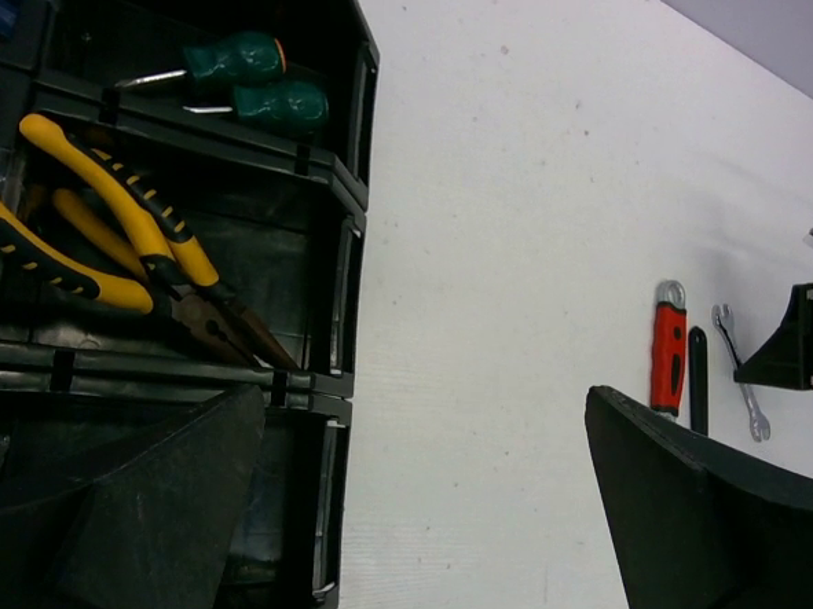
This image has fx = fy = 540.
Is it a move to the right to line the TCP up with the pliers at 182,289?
No.
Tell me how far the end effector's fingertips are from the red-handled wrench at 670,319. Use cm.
42.1cm.
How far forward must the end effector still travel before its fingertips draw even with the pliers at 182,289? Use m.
0.110m.
